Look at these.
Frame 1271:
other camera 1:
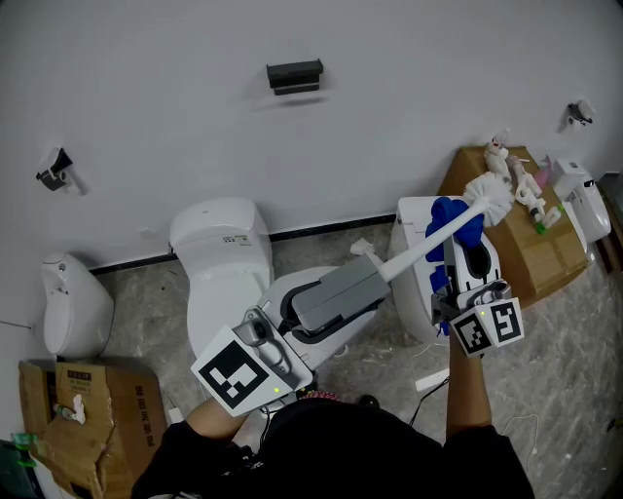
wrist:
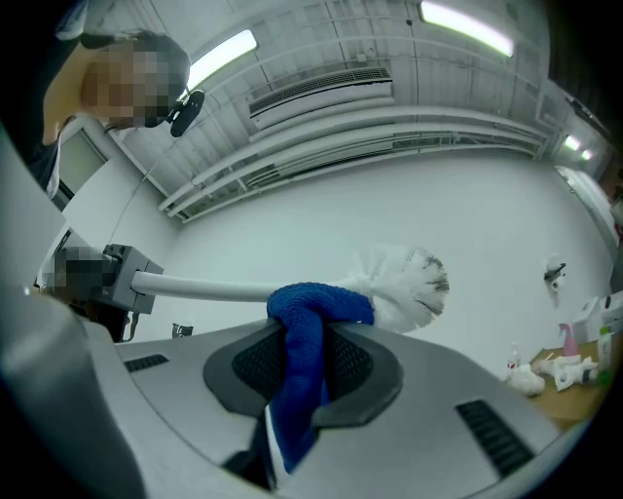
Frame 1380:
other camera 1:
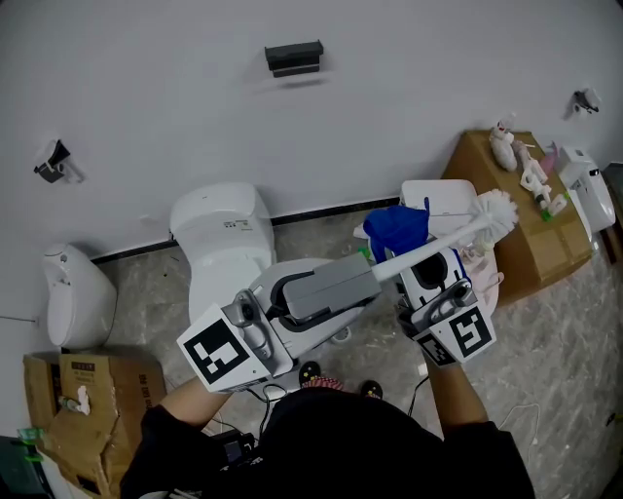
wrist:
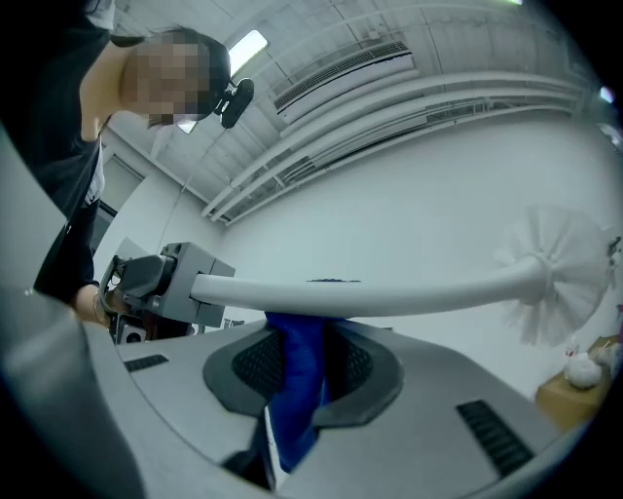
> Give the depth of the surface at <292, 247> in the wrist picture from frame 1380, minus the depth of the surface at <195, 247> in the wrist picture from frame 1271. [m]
-0.273 m
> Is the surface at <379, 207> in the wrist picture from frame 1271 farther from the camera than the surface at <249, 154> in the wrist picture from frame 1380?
no
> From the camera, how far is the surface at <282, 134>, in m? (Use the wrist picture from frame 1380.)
1.182 m
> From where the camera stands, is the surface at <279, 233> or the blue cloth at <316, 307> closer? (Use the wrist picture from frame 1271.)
the blue cloth at <316, 307>
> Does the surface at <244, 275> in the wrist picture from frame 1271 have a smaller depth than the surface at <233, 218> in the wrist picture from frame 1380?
yes
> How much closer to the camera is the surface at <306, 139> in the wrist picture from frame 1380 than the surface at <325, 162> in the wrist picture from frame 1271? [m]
0.186 m
